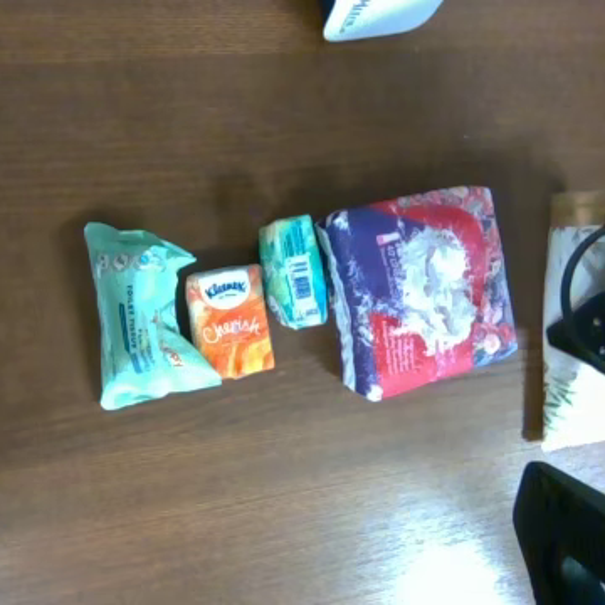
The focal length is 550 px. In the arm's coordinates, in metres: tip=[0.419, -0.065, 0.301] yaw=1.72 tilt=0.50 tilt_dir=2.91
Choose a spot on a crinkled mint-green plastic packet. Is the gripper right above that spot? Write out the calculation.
Crinkled mint-green plastic packet: at (153, 367)
Spot straight below the gripper: (167, 356)
Error right in the picture ≈ -0.008 m
Error up in the picture ≈ -0.008 m
Picture right, in the arm's axes = (cos(yaw), sin(yaw)) = (cos(1.72), sin(1.72)) = (-0.149, 0.989)
Picture up, in the arm's axes = (-sin(yaw), cos(yaw)) = (-0.989, -0.149)
Move = error right · picture right + error up · picture up = -0.008 · (-0.149, 0.989) + (-0.008) · (-0.989, -0.149) = (0.009, -0.007) m
Goal = tip + move = (0.419, -0.065) + (0.009, -0.007) = (0.428, -0.072) m
Distance to move = √(0.009² + (-0.007)²) = 0.011 m
Lined up (within 0.02 m)? 0.011 < 0.02, so yes
